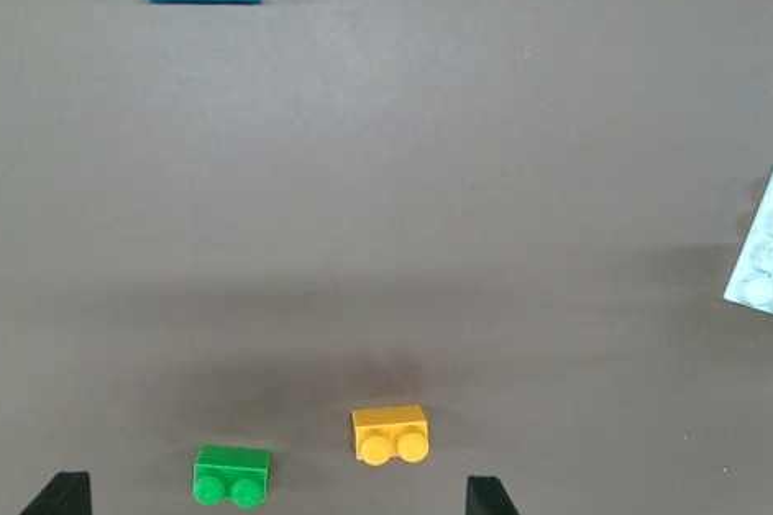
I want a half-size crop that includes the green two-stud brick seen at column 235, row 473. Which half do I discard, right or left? right
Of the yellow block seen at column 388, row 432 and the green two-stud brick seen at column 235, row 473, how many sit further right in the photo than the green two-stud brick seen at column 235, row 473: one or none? one
